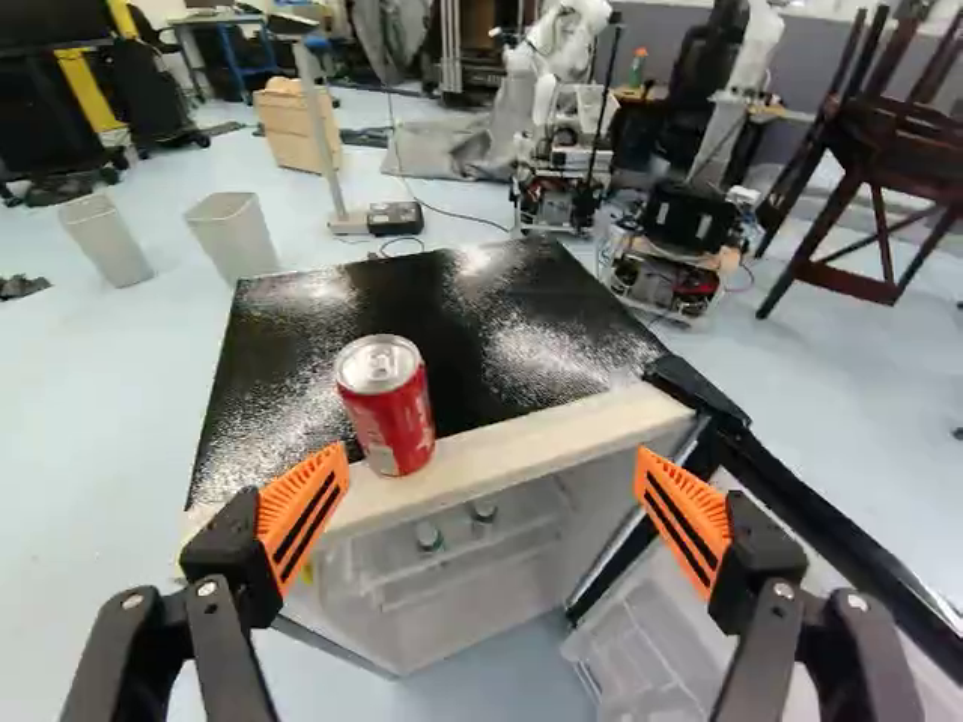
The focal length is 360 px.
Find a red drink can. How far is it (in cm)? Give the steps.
Pixel: (387, 409)
Edges: (347, 411), (429, 399)
Span in the image = sqrt((429 - 347)^2 + (411 - 399)^2) = 83 px
Real span: about 5.4 cm
Distance = focal length * real span / span in the image = 360 * 5.4 / 83 = 23.4 cm
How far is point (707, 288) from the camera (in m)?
1.536
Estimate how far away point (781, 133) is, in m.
2.427
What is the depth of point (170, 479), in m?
1.136
